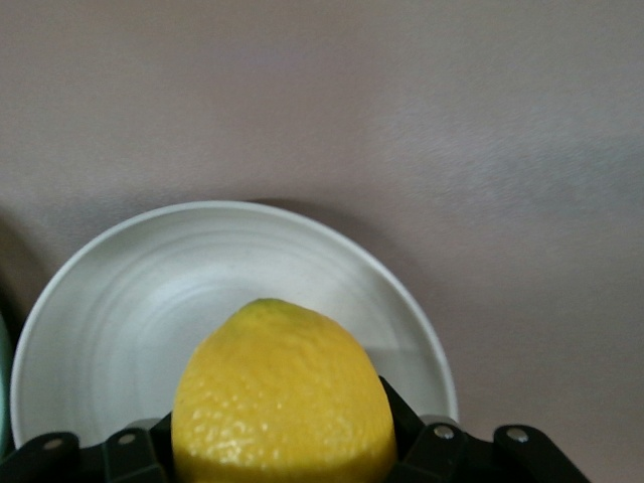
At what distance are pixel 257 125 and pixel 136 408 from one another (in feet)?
0.464

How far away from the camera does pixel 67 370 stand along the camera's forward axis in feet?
0.562

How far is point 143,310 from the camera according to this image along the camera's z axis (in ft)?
0.567

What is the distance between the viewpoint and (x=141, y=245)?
159mm

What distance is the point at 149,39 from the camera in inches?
6.81

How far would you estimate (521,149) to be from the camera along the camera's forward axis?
0.164 metres

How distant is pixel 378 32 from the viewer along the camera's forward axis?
0.539 feet

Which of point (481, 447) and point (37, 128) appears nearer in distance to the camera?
point (481, 447)

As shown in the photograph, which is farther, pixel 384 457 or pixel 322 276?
pixel 322 276

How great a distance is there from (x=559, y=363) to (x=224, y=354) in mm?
146

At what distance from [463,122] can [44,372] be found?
0.210m

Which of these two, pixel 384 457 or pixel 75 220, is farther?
pixel 75 220

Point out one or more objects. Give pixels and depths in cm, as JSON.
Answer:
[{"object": "lemon", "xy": [284, 392], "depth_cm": 10.0}]

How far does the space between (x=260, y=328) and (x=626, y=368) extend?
0.530 ft

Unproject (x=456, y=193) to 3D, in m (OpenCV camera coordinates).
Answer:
(0.057, -0.021, 0.167)

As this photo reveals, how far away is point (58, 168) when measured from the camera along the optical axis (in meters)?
0.182

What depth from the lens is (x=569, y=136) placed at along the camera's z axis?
6.36 inches

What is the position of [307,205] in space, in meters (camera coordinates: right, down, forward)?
(-0.008, -0.017, 0.173)
